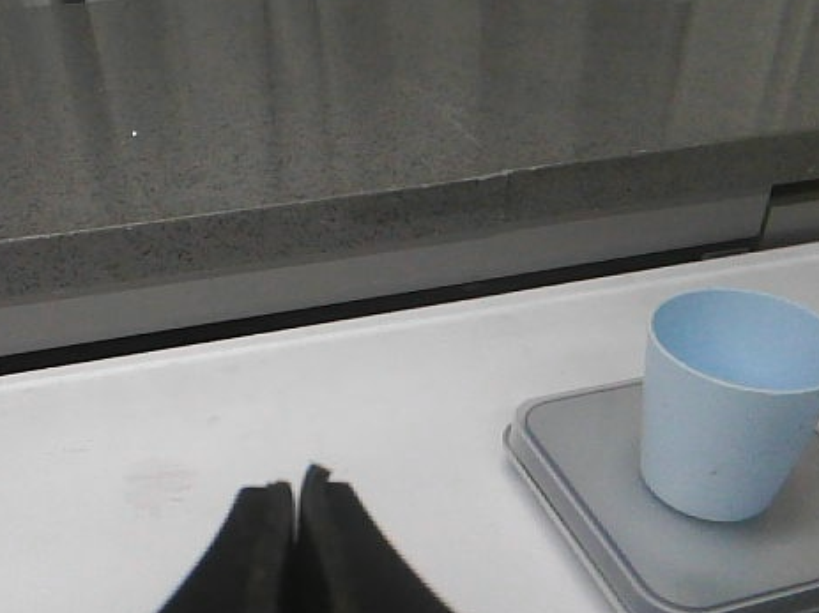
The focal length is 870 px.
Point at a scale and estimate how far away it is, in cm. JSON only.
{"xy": [742, 610], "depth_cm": 34.9}
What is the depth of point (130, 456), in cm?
49.6
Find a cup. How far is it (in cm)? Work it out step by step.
Location: (745, 370)
Edge pixels: (733, 520), (753, 291)
Span in pixels = √((753 − 733)² + (520 − 291)²) = 230 px
Real span ≈ 10.0 cm
Distance = focal length × real span ÷ span in pixels = 870 × 10.0 ÷ 230 = 37.8 cm
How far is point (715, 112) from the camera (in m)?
0.636
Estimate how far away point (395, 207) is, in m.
0.559
